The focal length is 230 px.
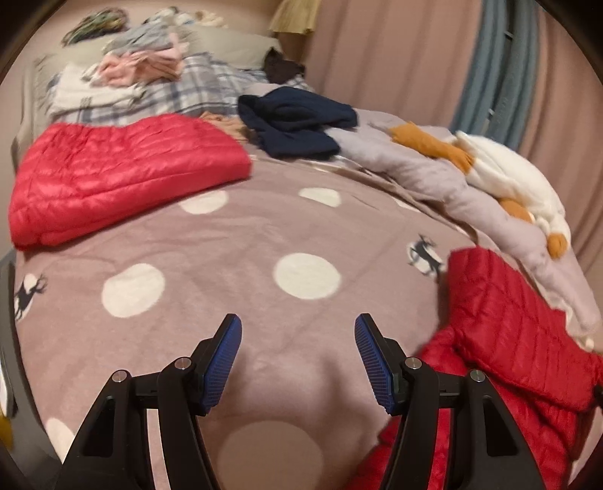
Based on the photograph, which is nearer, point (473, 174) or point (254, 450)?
point (254, 450)

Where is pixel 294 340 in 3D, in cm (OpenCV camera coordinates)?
(-0.5, 6.4, 17.7)

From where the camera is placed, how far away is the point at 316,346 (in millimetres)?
176

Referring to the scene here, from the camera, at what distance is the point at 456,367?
0.147 metres

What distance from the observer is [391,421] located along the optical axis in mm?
133

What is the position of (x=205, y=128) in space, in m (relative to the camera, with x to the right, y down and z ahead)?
(-0.163, -0.223, 0.329)

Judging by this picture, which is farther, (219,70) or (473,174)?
(219,70)

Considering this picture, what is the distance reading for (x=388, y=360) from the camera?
0.253 feet

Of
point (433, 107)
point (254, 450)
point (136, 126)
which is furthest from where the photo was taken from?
point (433, 107)

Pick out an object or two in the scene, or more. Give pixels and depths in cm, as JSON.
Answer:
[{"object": "polka-dot blanket", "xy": [211, 263], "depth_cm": 22.0}, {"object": "folded red jacket", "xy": [120, 173], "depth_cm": 20.6}]

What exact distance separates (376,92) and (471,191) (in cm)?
100.8

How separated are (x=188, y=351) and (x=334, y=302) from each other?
0.442 feet

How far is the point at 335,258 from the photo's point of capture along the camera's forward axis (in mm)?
260

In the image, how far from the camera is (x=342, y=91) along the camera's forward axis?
43.35 inches

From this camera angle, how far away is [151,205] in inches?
10.09

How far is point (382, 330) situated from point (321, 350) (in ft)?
0.207

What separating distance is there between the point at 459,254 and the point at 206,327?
0.274m

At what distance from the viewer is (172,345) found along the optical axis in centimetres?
15.0
